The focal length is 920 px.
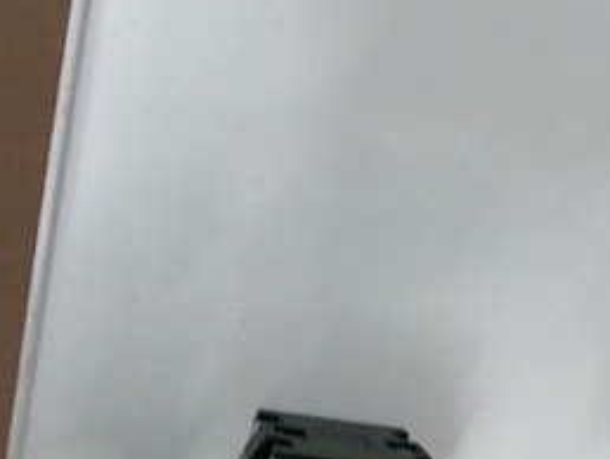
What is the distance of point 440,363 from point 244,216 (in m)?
0.05

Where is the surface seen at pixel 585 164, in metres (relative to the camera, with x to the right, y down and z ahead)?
(0.060, -0.014, 0.191)

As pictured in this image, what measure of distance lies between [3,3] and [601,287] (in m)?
0.17

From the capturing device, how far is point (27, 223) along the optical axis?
25.0cm

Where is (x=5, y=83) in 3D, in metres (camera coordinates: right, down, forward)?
(-0.077, -0.038, 0.245)

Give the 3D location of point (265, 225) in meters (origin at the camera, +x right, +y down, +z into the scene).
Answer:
(-0.007, -0.001, 0.183)

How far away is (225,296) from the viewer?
18.4 centimetres

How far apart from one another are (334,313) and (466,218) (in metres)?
0.03

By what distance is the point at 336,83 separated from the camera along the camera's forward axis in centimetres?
18.1

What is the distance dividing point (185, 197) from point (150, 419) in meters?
0.04

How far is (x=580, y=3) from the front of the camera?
186 mm

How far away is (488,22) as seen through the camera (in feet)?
0.60

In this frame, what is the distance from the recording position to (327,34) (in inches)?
7.07

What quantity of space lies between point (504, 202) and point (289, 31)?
0.185 feet

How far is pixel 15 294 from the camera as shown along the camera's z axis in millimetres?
252

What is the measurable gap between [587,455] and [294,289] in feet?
0.26

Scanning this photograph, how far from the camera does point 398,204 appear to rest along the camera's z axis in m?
0.19

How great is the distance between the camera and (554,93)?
188 millimetres
